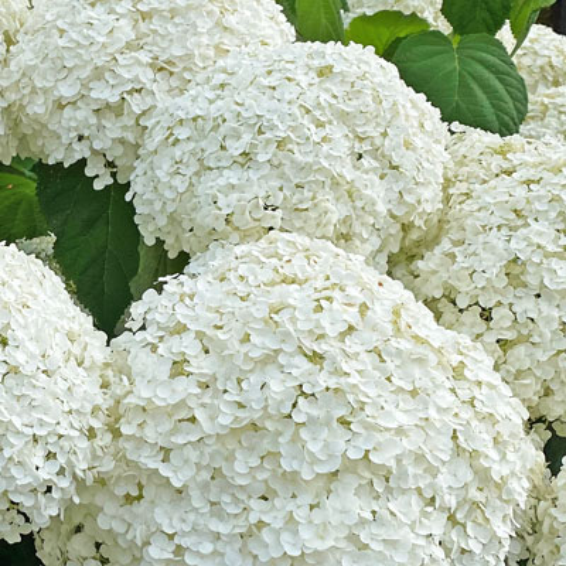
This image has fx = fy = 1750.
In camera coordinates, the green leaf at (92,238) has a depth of 99 centimeters.
